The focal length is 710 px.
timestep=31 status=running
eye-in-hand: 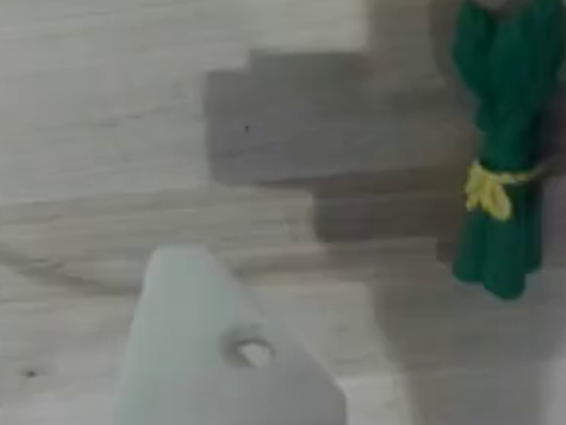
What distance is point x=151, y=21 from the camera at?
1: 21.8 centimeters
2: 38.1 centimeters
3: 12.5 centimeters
1: 21.8 centimeters

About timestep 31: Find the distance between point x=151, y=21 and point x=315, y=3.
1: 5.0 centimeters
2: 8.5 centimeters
1: 5.0 centimeters

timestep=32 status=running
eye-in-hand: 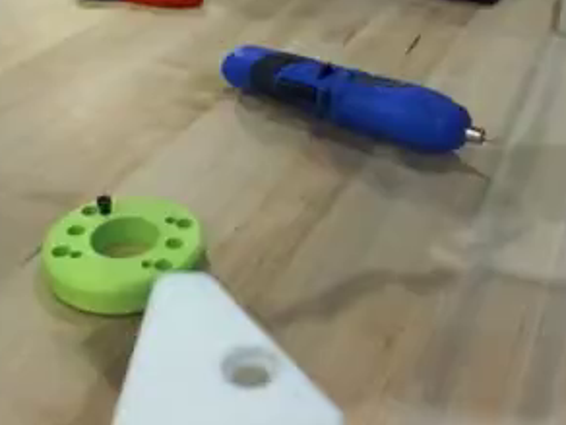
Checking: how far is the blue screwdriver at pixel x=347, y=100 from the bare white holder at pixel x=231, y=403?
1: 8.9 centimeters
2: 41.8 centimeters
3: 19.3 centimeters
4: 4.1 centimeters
2: 41.8 centimeters

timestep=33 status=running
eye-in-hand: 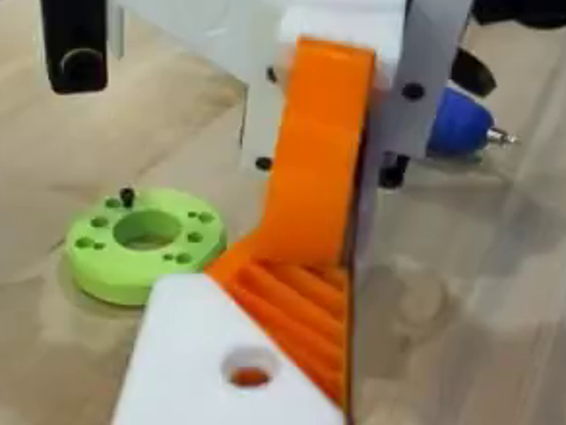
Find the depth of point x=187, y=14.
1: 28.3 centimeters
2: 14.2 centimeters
1: 28.3 centimeters

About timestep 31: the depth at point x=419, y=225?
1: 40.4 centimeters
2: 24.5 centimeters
2: 24.5 centimeters

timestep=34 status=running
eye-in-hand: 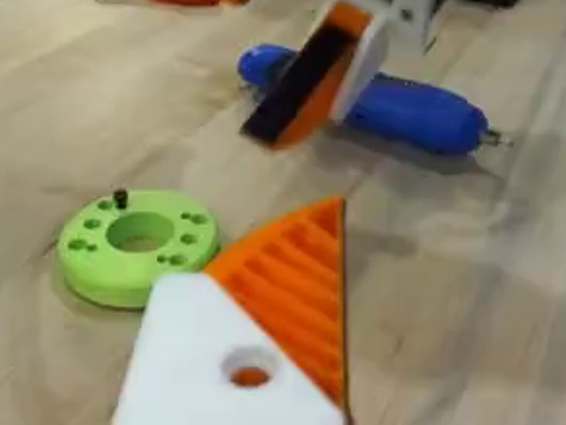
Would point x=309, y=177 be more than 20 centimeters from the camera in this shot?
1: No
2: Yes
2: Yes

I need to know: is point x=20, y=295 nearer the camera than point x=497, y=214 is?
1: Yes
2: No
1: Yes

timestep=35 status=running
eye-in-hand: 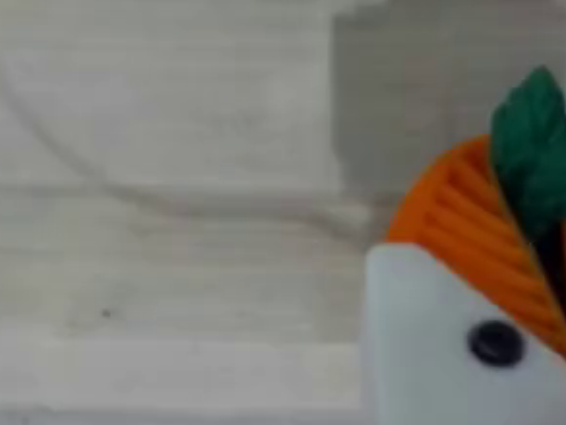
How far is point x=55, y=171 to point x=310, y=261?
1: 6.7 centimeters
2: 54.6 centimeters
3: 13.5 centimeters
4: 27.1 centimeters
3: 13.5 centimeters

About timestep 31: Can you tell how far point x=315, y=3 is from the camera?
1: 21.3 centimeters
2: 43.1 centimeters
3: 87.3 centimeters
1: 21.3 centimeters

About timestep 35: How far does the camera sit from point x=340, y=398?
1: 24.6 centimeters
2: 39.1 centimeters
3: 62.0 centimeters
2: 39.1 centimeters

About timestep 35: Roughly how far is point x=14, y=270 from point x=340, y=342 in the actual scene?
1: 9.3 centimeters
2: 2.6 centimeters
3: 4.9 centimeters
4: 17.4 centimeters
4: 17.4 centimeters

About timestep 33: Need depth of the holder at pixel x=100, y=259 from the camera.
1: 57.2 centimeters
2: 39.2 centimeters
2: 39.2 centimeters

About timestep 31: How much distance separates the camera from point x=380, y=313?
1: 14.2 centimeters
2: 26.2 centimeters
2: 26.2 centimeters

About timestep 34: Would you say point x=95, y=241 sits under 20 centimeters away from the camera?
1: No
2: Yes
1: No

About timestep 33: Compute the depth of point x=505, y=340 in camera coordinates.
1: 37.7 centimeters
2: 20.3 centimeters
1: 37.7 centimeters

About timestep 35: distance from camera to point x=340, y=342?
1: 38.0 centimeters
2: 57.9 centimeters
1: 38.0 centimeters

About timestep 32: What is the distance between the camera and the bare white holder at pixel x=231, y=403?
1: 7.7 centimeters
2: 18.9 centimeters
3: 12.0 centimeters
3: 12.0 centimeters

